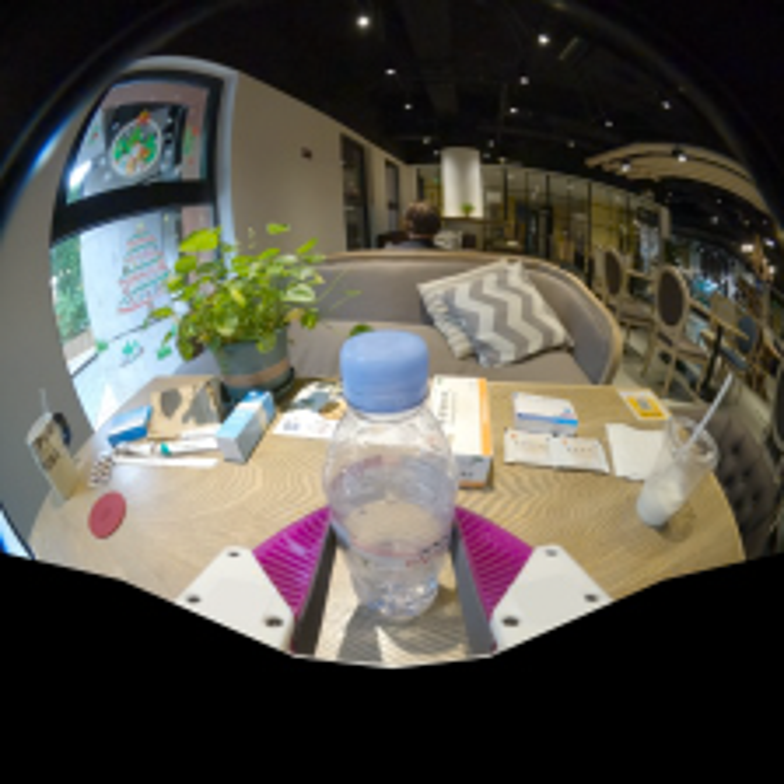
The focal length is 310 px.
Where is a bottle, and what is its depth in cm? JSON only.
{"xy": [390, 484], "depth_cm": 10.7}
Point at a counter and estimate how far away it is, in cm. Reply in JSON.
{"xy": [194, 509], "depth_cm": 28.2}
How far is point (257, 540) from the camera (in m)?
0.26
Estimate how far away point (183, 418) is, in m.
0.42
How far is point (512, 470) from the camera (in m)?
0.33
